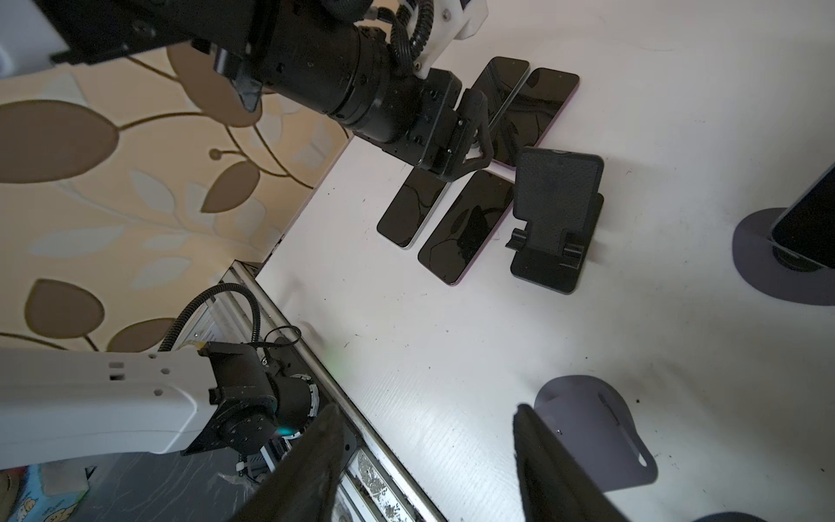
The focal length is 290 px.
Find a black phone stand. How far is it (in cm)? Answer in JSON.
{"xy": [558, 202], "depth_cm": 26.0}
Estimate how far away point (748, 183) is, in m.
0.28
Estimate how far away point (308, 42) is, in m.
0.17
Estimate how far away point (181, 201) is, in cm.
46.4
